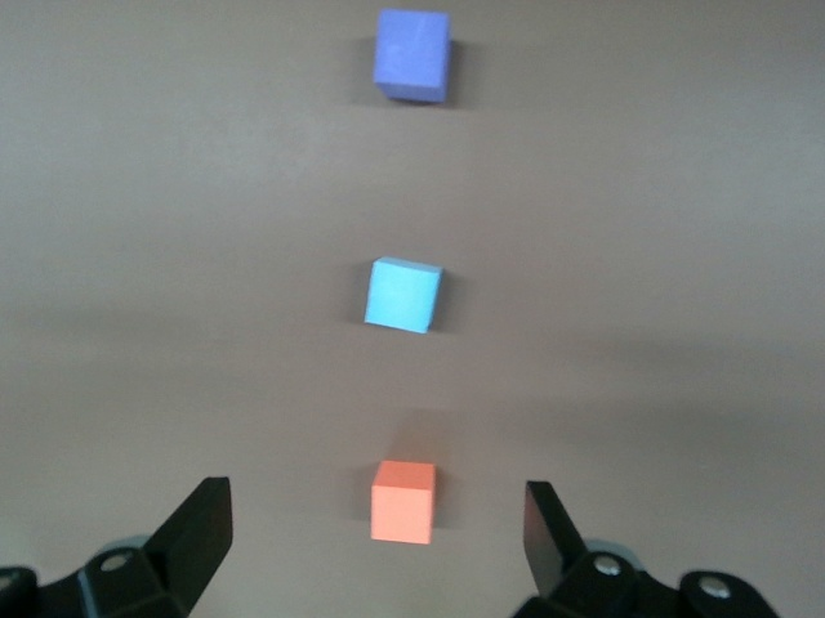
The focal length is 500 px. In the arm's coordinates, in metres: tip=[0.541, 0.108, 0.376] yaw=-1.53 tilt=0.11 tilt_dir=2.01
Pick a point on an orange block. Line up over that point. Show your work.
Orange block: pixel (404, 501)
Spot straight below the gripper: (439, 310)
Error right in the image ≈ -0.034 m
Error up in the image ≈ -0.194 m
Image right, in the arm's axes = (cos(yaw), sin(yaw)) = (cos(-1.53), sin(-1.53)) = (0.041, -0.999)
Image up, in the arm's axes = (-sin(yaw), cos(yaw)) = (0.999, 0.041)
Move = error right * image right + error up * image up = -0.034 * (0.041, -0.999) + (-0.194) * (0.999, 0.041) = (-0.195, 0.026) m
New position = tip + move = (0.541, 0.108) + (-0.195, 0.026) = (0.346, 0.134) m
Distance to move = sqrt((-0.195)^2 + 0.026^2) = 0.197 m
Lined up before the move (within 0.02 m)? 0.197 >= 0.02, so no
